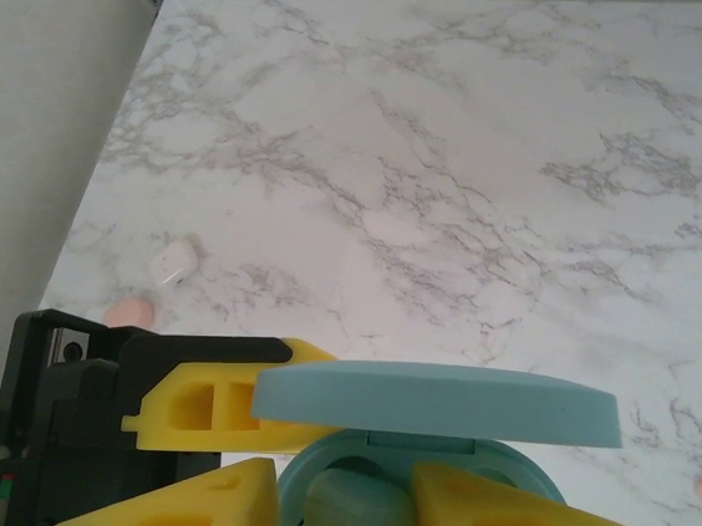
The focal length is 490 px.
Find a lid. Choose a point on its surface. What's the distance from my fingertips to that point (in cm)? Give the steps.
Where the fingertips would meet: at (348, 475), depth ≈ 9.4 cm
Lid: at (458, 402), depth ≈ 6.3 cm
Ahead = object depth − fingertip depth = 6.3 − 9.4 = -3.1 cm
Right of the fingertips ≈ 1.4 cm
Down from the fingertips ≈ -2.1 cm
Straight-line distance = √(ahead² + right² + down²) = √((-3.1)² + 1.4² + (-2.1)²) = 4.0 cm
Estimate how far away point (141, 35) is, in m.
0.730
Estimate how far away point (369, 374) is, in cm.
6.7
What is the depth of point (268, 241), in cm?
52.1
